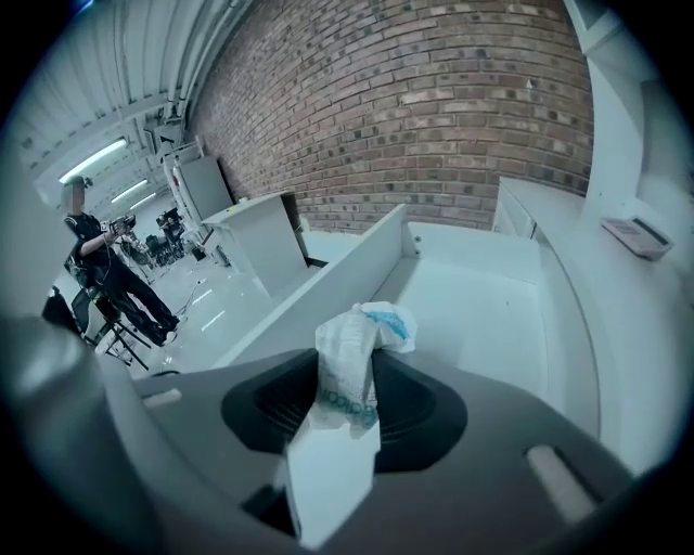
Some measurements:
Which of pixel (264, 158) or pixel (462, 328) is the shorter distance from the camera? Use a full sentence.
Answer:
Checking pixel (264, 158) against pixel (462, 328), the one with less depth is pixel (462, 328).
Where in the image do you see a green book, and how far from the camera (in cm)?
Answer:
There isn't a green book in this view.
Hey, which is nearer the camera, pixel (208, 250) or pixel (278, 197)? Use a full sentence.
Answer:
Of pixel (208, 250) and pixel (278, 197), the lower depth value goes to pixel (278, 197).
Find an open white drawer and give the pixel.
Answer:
(477, 315)
